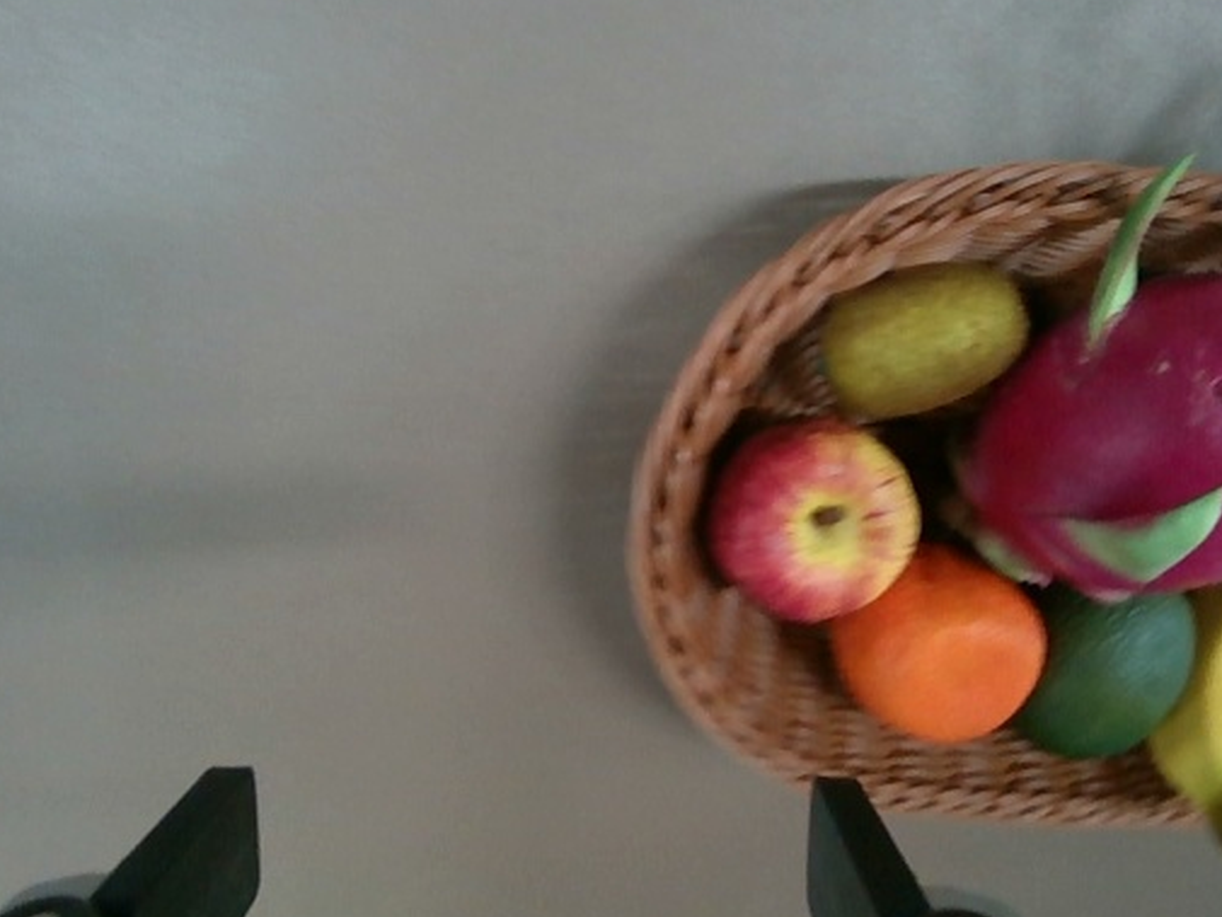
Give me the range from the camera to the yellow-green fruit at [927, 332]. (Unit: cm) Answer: 29.7 centimeters
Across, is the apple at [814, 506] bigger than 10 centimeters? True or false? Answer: false
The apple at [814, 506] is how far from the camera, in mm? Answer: 314 millimeters
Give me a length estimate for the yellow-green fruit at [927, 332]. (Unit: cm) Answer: 6.4 centimeters
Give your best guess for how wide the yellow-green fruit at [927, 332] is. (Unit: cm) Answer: 4.5 centimeters
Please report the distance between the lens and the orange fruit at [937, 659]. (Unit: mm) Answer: 325 millimeters
